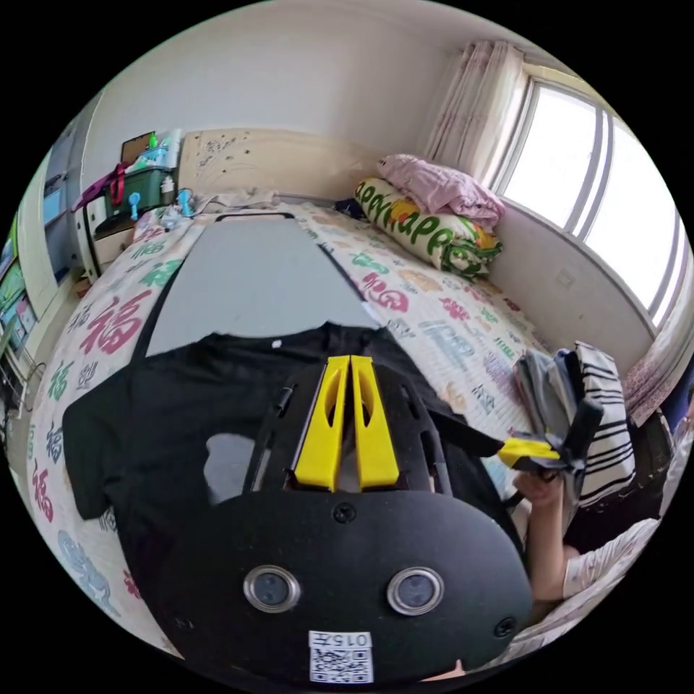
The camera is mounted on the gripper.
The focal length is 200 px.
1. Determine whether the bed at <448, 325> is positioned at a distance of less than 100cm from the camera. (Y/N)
Y
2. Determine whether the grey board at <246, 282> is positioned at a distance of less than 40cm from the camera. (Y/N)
N
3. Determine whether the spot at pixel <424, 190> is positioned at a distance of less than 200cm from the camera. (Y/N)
Y
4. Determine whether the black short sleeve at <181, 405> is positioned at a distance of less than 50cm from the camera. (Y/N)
Y
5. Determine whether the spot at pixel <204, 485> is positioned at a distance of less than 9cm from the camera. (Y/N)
N
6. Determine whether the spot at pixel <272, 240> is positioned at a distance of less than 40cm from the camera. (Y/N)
N
